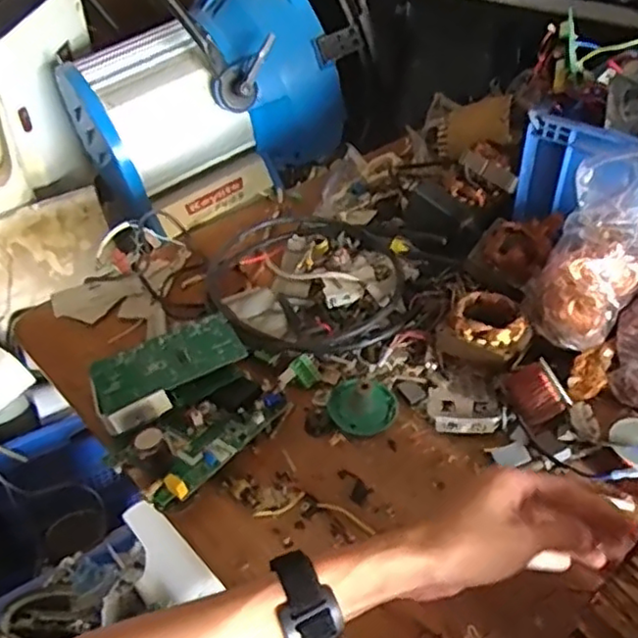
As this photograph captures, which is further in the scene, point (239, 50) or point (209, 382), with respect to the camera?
point (239, 50)

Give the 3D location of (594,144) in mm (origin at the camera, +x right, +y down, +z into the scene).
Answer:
(291, -184, 696)

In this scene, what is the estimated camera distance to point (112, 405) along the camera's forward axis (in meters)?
0.626

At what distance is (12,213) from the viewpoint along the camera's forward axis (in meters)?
1.136

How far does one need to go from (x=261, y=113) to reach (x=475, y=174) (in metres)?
0.512

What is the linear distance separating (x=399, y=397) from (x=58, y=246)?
2.656ft

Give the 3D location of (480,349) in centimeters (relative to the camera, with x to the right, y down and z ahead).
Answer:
(15.9, 3.0, 64.7)

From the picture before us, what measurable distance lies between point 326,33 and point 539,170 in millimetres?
524

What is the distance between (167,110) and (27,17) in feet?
0.850

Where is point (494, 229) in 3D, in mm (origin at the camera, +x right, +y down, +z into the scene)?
(202, -102, 757)

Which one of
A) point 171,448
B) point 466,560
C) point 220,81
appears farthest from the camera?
point 220,81

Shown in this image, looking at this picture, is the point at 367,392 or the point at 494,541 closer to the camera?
the point at 494,541

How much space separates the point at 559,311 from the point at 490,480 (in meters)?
0.252

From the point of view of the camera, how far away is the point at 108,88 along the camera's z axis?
1.072 metres

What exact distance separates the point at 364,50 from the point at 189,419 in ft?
2.613

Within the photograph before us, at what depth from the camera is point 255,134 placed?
1186 mm

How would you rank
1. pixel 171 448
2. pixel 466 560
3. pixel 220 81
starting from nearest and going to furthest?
1. pixel 466 560
2. pixel 171 448
3. pixel 220 81

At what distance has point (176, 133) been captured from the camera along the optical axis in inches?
45.05

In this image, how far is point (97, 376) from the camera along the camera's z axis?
0.648 metres

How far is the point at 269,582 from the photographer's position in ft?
1.263

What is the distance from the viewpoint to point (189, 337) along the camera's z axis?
68.5cm

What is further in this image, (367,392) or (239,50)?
(239,50)

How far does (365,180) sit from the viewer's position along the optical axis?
96.6cm
